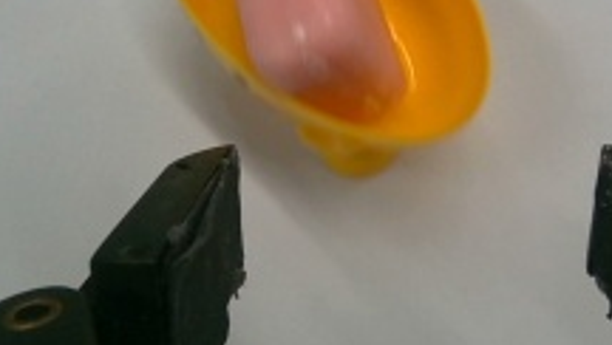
Which is farther out, the spot at pixel [63, 182] or the spot at pixel [485, 272]?

the spot at pixel [63, 182]

how far apart the spot at pixel [29, 29] and the spot at pixel [310, 320]

166 mm

What's the z-distance of the spot at pixel [296, 199] from the camera?

214 mm

How much distance separates the camera from the spot at pixel [485, 289]?

193 mm

need distance the spot at pixel [296, 199] to the spot at pixel [485, 272]

68 mm

